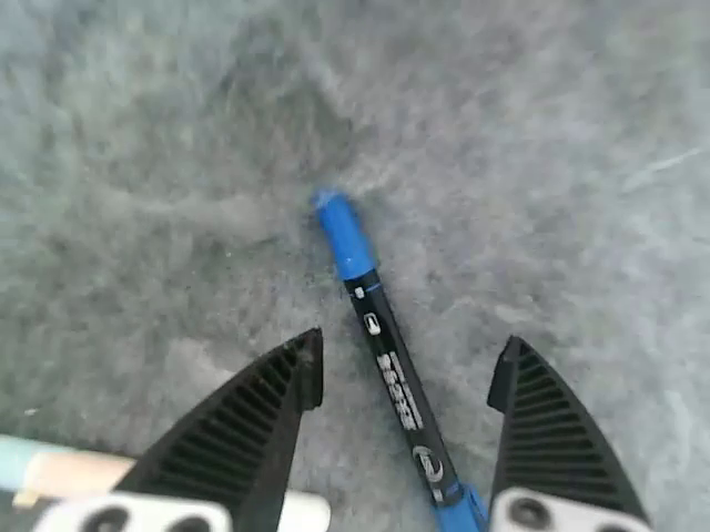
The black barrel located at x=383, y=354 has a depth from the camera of 0.143 m.
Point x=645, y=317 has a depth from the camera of 0.164 m.
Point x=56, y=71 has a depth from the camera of 0.132 m.
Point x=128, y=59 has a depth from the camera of 0.134 m.
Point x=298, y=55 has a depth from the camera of 0.141 m.
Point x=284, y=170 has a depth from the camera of 0.143 m.
